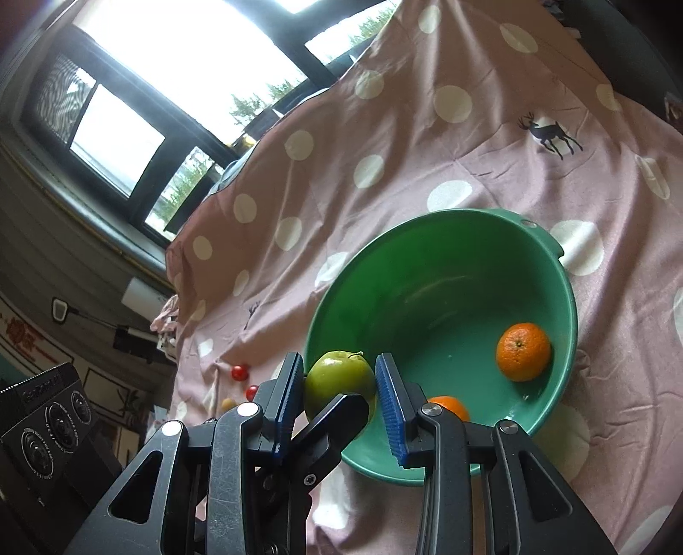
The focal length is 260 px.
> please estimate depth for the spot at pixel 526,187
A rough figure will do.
about 24 centimetres
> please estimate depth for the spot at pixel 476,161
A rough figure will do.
about 31 centimetres
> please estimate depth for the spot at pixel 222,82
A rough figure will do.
about 84 centimetres
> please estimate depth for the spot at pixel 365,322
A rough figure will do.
about 27 centimetres
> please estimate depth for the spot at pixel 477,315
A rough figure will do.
about 22 centimetres
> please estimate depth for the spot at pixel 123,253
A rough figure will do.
about 100 centimetres
